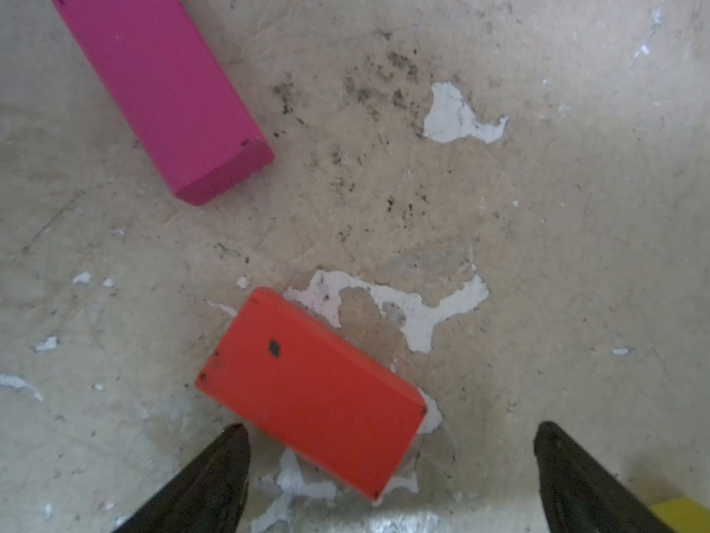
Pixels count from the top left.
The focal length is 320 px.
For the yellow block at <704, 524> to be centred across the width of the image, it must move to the left.
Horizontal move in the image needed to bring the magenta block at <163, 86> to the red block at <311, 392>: right.
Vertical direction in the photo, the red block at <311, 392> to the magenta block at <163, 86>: up.
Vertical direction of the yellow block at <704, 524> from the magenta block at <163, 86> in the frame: down
